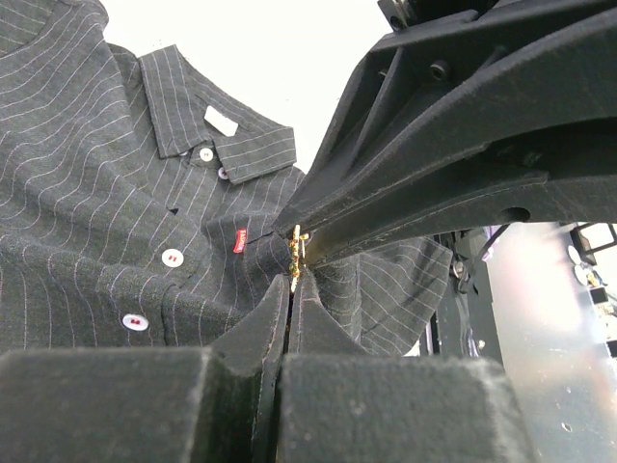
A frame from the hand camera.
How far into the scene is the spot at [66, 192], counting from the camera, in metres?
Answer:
0.236 metres.
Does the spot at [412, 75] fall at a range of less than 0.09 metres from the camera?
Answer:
No.
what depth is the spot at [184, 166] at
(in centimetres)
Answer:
32.7 centimetres.
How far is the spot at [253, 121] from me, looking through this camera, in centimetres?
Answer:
39.3 centimetres.
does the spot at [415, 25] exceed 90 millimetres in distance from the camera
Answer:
Yes.
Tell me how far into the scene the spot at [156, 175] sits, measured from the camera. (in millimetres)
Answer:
311 millimetres.
